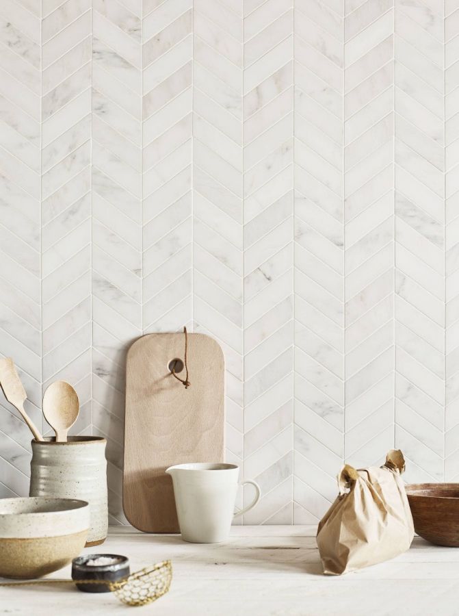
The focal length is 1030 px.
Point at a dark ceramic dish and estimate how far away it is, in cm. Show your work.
Location: (99, 571)
Opposite edges: (72, 575), (128, 568)
Size in pixels = sqrt((128 - 72)**2 + (575 - 568)**2) = 56 px
Physical size ~ 7.0 cm
Depth = focal length * physical size / size in pixels = 1030 * 7.0 / 56 = 128.8 cm
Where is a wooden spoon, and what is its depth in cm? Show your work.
Location: (61, 408)
Opposite edges: (59, 380), (61, 442)
Size in pixels = sqrt((61 - 59)**2 + (442 - 380)**2) = 62 px
Physical size ~ 9.2 cm
Depth = focal length * physical size / size in pixels = 1030 * 9.2 / 62 = 152.8 cm
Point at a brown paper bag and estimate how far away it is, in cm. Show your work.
Location: (366, 518)
Opposite edges: (334, 574), (401, 454)
Size in pixels = sqrt((401 - 334)**2 + (574 - 454)**2) = 137 px
Physical size ~ 18.1 cm
Depth = focal length * physical size / size in pixels = 1030 * 18.1 / 137 = 136.1 cm
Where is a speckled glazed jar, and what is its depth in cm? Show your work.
Location: (73, 476)
Opposite edges: (46, 438), (106, 536)
Size in pixels = sqrt((106 - 46)**2 + (536 - 438)**2) = 115 px
Physical size ~ 16.5 cm
Depth = focal length * physical size / size in pixels = 1030 * 16.5 / 115 = 147.8 cm
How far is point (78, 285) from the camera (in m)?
1.62
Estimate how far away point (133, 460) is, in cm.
158.0
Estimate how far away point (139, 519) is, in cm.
156.9
